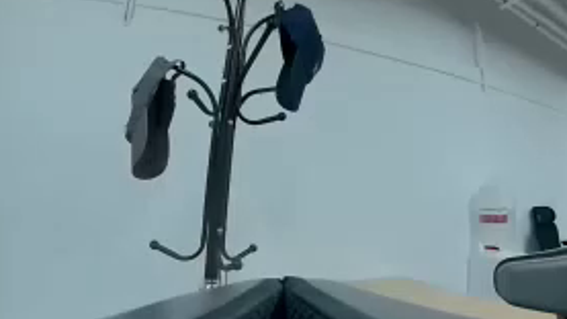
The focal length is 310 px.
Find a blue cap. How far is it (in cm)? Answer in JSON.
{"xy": [293, 58], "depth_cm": 75.2}
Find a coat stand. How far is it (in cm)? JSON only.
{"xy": [222, 123], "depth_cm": 73.0}
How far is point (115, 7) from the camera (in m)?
1.550
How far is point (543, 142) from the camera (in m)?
2.691
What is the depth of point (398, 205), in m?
1.901
